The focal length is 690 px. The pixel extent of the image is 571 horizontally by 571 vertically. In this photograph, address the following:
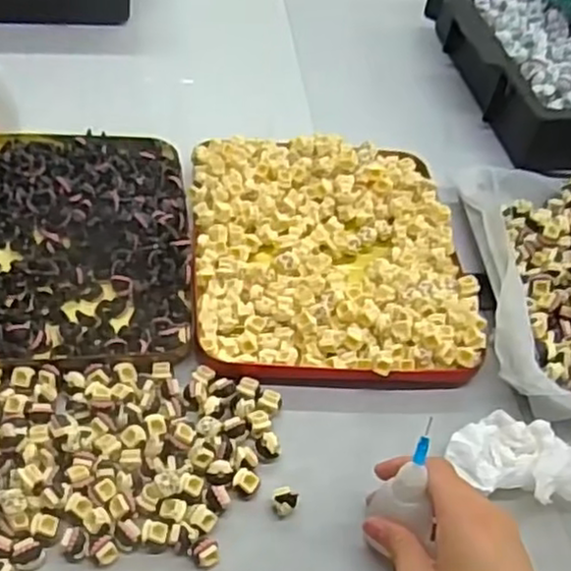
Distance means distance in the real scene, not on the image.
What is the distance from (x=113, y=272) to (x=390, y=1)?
1.757 ft

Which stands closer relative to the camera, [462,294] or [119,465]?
[119,465]

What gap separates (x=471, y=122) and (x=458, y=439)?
39.6 centimetres

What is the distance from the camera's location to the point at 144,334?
1.505 ft

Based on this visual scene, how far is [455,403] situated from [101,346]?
0.810 ft

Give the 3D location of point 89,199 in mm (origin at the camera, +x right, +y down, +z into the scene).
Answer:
(-149, -61, 537)

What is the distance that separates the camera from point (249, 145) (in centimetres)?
60.9

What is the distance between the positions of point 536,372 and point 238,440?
0.202 meters

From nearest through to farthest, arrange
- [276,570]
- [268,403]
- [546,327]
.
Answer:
1. [276,570]
2. [268,403]
3. [546,327]

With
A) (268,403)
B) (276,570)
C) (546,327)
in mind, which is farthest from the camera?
(546,327)

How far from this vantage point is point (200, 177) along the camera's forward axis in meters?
0.570

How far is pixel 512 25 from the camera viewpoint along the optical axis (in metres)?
0.745

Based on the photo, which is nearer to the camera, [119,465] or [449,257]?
[119,465]

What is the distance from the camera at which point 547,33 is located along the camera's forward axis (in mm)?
750

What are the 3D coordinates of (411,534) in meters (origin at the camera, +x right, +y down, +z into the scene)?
(0.066, 0.129, 0.346)

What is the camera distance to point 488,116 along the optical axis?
0.709 metres

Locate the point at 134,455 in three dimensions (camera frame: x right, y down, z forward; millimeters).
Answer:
(-90, 100, 392)

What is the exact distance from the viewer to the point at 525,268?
22.02 inches

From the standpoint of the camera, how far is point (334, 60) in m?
0.785

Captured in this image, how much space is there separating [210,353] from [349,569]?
0.542 feet

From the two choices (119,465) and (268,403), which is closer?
(119,465)

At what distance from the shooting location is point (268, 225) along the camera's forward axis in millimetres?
557

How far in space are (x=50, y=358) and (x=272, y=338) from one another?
0.484 ft
